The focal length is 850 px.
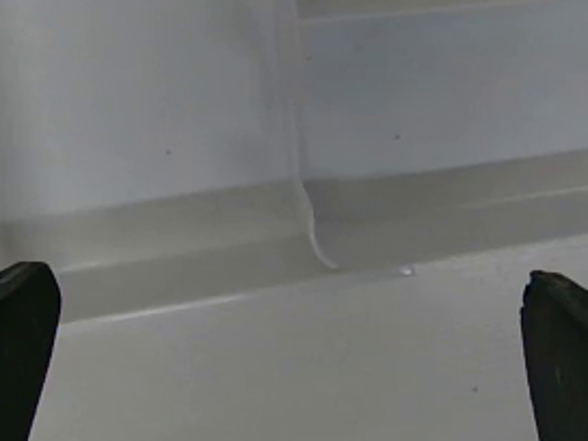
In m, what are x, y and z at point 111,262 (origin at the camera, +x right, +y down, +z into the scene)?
(-0.063, 0.014, 0.294)

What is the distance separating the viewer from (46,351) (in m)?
0.147

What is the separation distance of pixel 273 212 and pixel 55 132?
77mm

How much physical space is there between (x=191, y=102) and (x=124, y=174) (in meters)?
0.033

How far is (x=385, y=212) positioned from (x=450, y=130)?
0.037m

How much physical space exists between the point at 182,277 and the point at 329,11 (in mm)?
105

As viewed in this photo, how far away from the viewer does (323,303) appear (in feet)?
1.040

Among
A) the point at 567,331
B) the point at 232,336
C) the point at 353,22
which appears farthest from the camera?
the point at 232,336

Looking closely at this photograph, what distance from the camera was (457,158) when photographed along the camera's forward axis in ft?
0.985

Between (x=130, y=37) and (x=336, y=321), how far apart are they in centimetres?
12.8

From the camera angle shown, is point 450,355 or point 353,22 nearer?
point 353,22

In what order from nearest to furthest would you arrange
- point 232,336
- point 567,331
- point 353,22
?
point 567,331 < point 353,22 < point 232,336

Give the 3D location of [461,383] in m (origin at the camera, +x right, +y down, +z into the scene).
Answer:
(0.067, 0.065, 0.342)

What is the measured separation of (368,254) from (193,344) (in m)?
0.073

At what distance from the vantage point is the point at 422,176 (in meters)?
0.300

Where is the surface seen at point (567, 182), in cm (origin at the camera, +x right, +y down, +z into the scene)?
(10.1, -1.4, 31.2)

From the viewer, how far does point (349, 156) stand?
0.293 m

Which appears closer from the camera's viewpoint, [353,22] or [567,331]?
[567,331]

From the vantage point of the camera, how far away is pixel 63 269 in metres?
0.292

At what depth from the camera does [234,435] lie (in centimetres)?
33.2

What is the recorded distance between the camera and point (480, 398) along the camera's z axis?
1.137ft

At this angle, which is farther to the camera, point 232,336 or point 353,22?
point 232,336

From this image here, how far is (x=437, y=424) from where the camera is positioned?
0.348 meters
